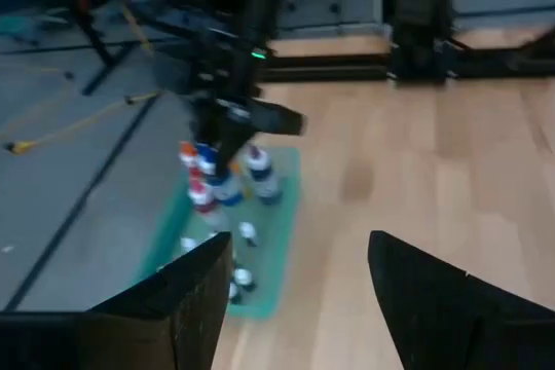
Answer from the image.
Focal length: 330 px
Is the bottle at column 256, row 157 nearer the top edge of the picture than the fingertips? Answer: Yes
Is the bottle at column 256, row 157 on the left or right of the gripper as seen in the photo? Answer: Left
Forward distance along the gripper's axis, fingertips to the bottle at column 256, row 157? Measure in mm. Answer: Approx. 356 mm
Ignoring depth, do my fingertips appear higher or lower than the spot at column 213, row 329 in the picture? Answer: Higher
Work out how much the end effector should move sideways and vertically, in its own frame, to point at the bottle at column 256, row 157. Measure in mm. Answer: Left 36 mm, then down 64 mm
